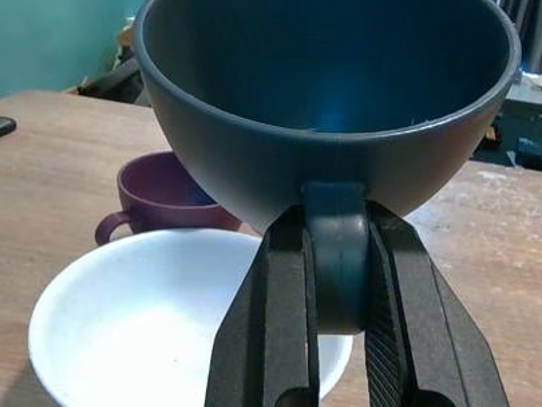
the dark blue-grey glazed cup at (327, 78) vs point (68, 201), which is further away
point (68, 201)
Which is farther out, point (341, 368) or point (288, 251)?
point (341, 368)
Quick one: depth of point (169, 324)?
~11.7 inches
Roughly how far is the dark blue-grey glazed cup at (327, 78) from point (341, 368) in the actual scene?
~5.5 inches
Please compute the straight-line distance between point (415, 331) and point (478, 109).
~2.0 inches
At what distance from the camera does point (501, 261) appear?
~16.5 inches
